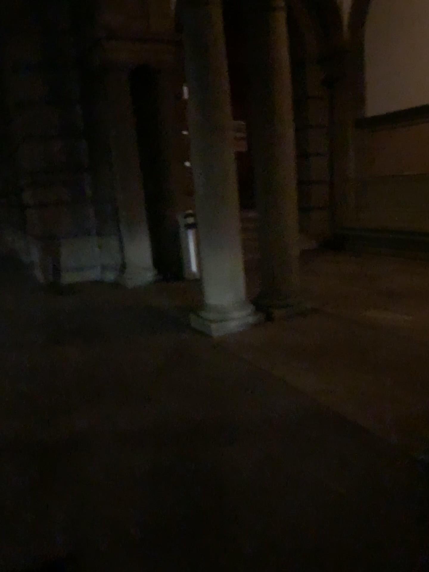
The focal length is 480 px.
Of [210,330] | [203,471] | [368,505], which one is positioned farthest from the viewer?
[210,330]

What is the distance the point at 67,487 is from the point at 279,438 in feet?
3.73

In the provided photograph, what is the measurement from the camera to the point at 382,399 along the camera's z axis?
2.93 meters

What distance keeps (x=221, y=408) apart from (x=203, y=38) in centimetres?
314

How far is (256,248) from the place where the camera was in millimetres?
4992

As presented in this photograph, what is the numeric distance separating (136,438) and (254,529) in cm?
102

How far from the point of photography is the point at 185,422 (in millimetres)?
2914

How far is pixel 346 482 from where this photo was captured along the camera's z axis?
2213mm

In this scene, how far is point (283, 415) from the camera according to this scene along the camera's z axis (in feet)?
9.43

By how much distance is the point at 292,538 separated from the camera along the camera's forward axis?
1926 mm

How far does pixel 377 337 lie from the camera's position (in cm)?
398

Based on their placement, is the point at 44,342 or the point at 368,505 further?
the point at 44,342

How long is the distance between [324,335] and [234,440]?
5.83ft

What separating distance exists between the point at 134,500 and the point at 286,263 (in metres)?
3.11

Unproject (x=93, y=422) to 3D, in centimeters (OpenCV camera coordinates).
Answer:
(-75, 90, 302)

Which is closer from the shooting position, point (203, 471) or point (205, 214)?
point (203, 471)

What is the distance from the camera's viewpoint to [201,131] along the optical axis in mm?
4352

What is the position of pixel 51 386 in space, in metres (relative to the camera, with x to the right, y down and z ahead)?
(-1.23, 0.81, 3.63)

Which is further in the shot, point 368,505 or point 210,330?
point 210,330

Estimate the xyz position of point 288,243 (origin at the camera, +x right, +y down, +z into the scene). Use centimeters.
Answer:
(76, -37, 487)

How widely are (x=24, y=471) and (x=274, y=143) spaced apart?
11.6ft

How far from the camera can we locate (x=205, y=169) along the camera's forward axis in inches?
174

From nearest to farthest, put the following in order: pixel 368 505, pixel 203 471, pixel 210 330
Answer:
1. pixel 368 505
2. pixel 203 471
3. pixel 210 330
